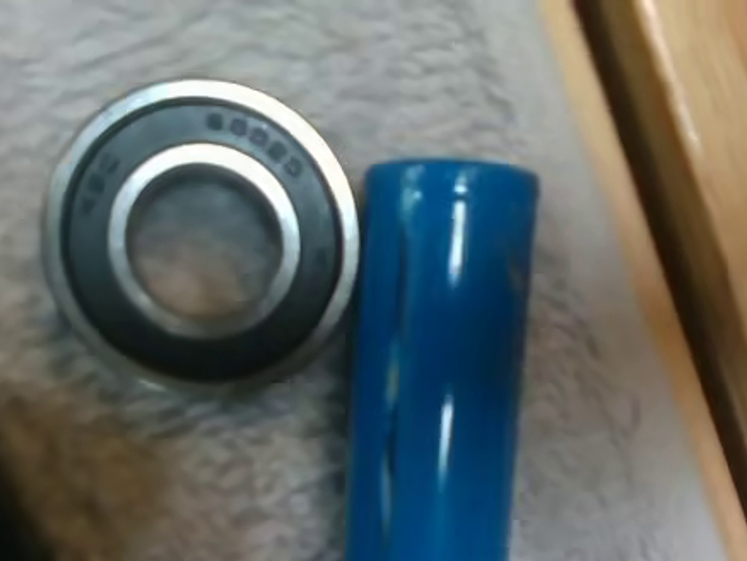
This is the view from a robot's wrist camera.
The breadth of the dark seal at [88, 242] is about 3.0 cm.
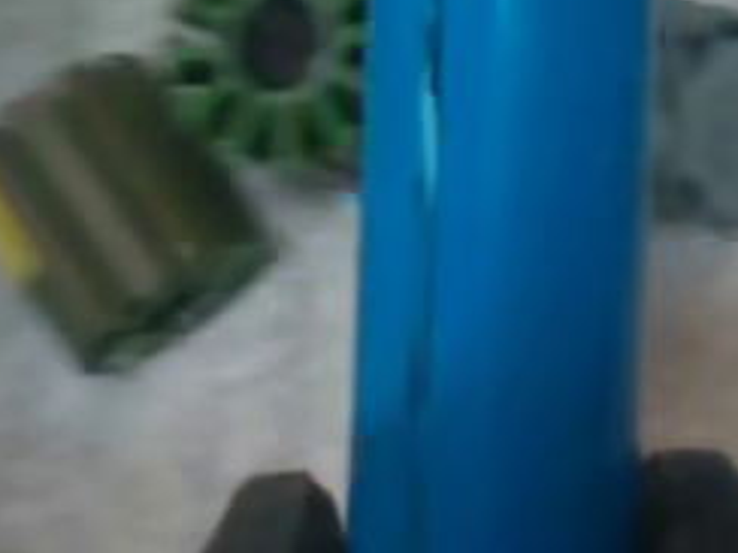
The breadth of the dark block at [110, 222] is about 3.6 cm.
